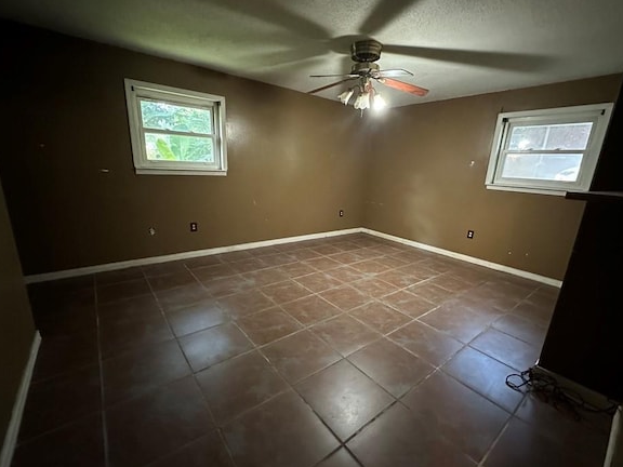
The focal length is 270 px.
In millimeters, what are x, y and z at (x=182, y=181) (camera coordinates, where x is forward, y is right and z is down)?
(3435, -1613, -649)

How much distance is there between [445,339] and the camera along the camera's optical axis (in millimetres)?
2080

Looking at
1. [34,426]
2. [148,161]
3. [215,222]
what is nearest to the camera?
[34,426]

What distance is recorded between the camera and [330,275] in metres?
3.30

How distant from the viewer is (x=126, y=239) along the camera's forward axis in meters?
3.18

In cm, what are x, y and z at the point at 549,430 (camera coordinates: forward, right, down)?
(136, 121, 101)

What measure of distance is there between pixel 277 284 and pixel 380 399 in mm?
1667

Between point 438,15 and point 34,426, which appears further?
point 438,15

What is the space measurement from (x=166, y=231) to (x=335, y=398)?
2.90 m

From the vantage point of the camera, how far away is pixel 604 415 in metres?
1.43

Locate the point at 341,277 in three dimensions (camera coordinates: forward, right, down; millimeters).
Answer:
(3247, 355, 528)

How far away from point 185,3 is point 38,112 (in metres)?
1.82

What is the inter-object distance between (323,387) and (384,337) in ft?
2.30

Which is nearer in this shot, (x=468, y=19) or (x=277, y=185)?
(x=468, y=19)

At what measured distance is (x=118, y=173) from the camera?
303 cm

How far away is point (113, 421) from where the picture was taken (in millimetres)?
1330

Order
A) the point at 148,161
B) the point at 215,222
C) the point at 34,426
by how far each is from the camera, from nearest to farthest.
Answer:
1. the point at 34,426
2. the point at 148,161
3. the point at 215,222

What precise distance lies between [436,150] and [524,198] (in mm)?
1385

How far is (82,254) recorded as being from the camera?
9.72 ft

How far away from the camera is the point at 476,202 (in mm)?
3891

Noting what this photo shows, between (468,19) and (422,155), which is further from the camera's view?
(422,155)

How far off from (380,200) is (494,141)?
200 cm

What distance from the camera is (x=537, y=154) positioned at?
3380mm
